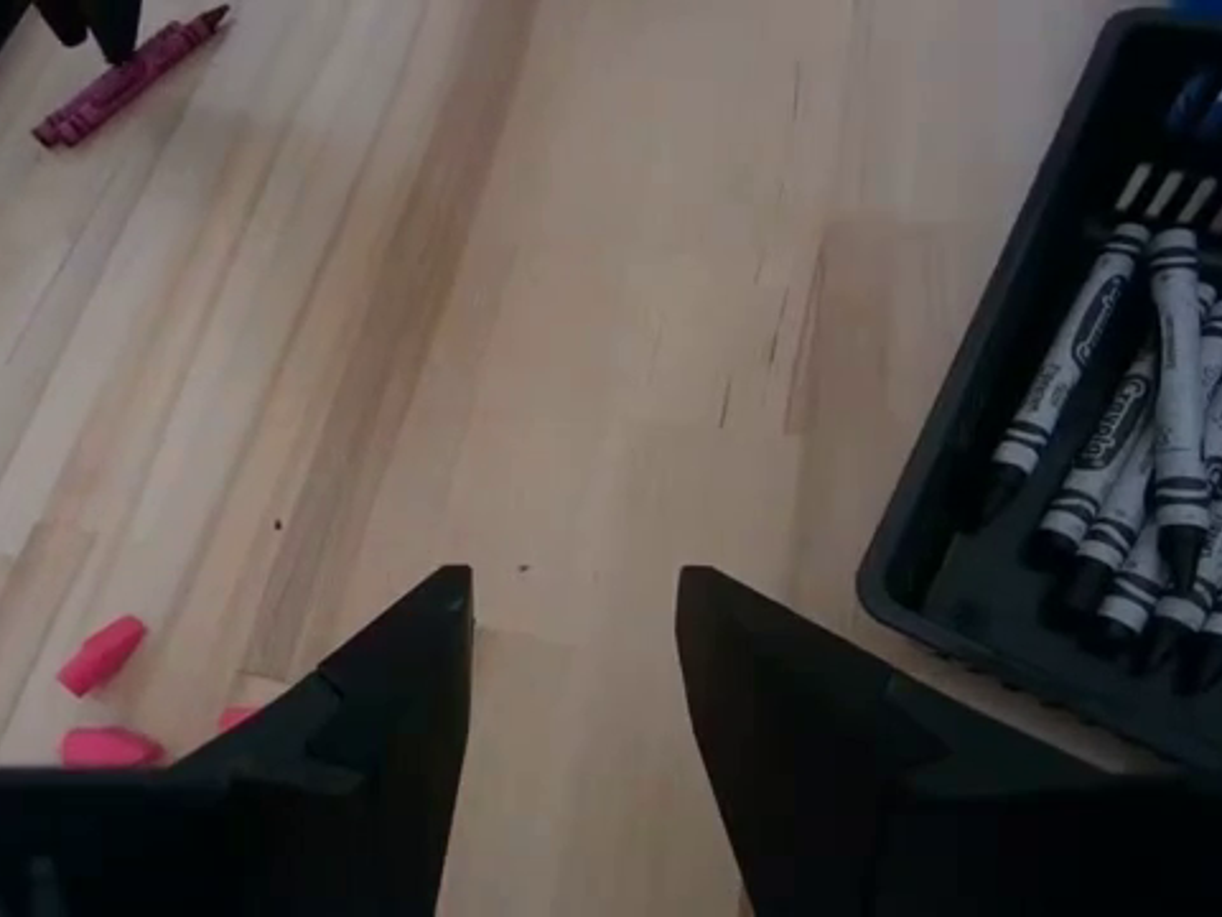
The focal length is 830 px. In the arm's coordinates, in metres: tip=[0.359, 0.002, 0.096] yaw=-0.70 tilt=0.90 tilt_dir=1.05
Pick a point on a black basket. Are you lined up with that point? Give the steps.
Black basket: pixel (1197, 105)
Going straight down, the gripper lands at: (655, 754)
Error right in the picture ≈ 0.139 m
Error up in the picture ≈ 0.125 m
Picture right, in the arm's axes = (cos(yaw), sin(yaw)) = (cos(-0.70), sin(-0.70)) = (0.765, -0.644)
Picture up, in the arm's axes = (-sin(yaw), cos(yaw)) = (0.644, 0.765)
Move = error right × picture right + error up × picture up = 0.139 × (0.765, -0.644) + 0.125 × (0.644, 0.765) = (0.187, 0.006) m
Goal = tip + move = (0.359, 0.002) + (0.187, 0.006) = (0.546, 0.008) m
Distance to move = √(0.187² + 0.006²) = 0.187 m
Lined up (within 0.02 m)? 0.187 ≥ 0.02, so no
